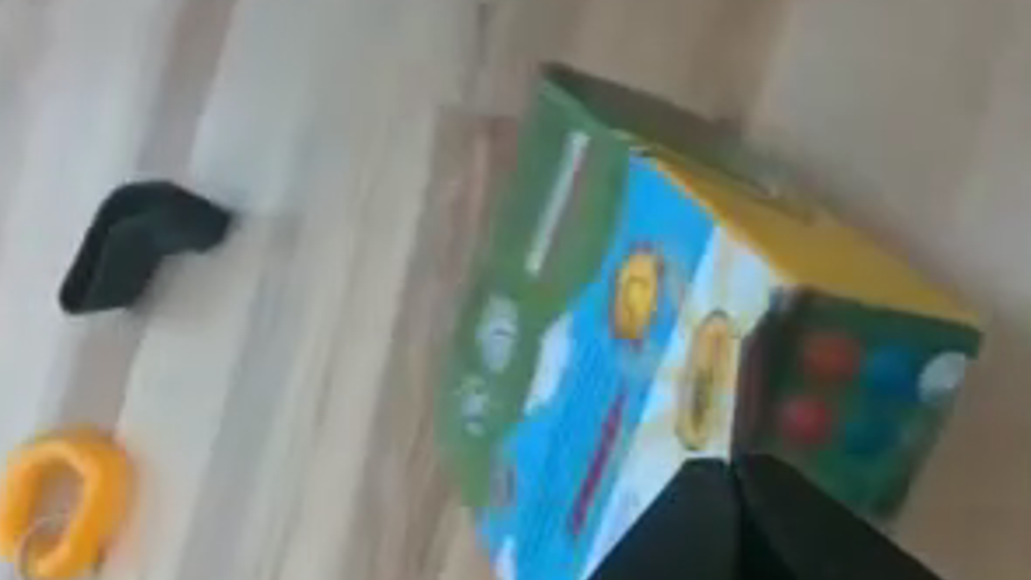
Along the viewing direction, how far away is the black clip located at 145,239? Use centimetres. 30.5 centimetres.
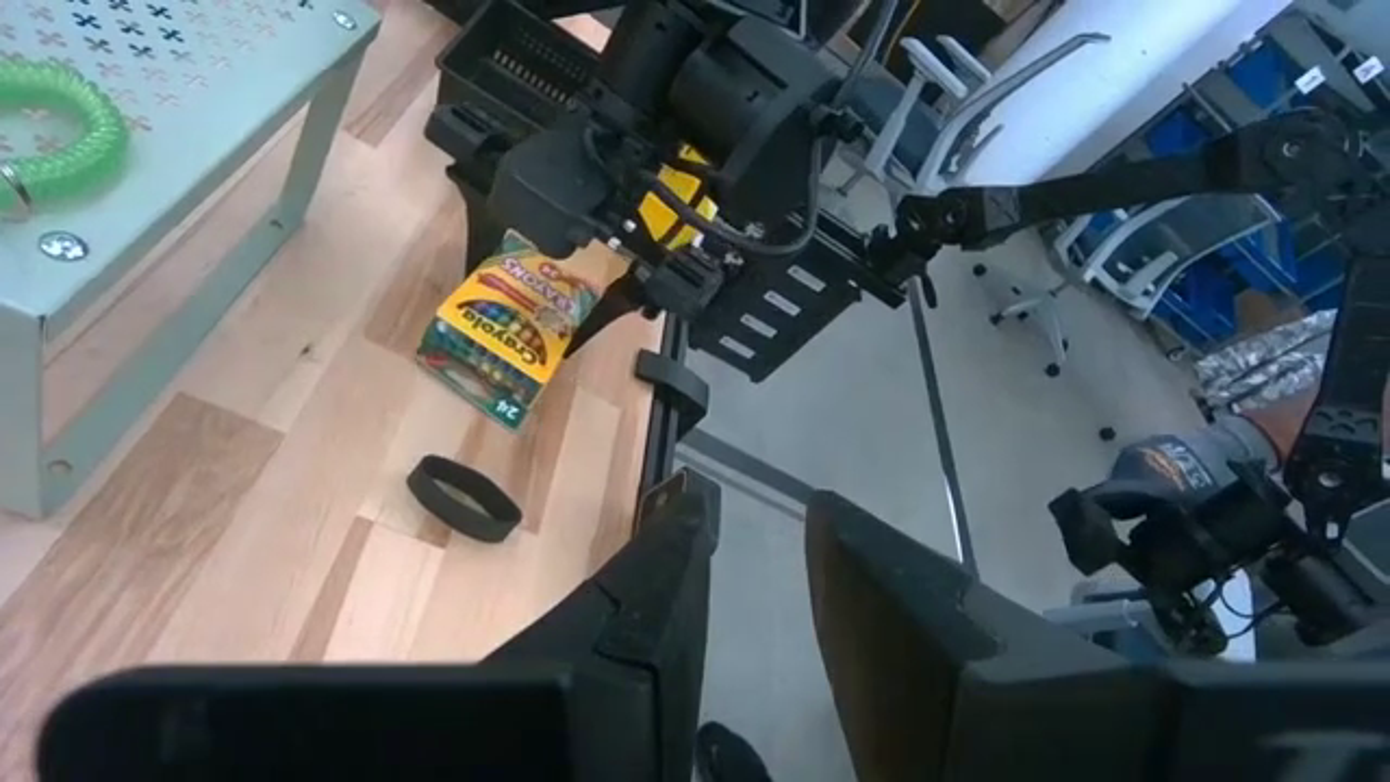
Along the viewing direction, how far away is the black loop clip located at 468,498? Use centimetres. 35.9 centimetres.
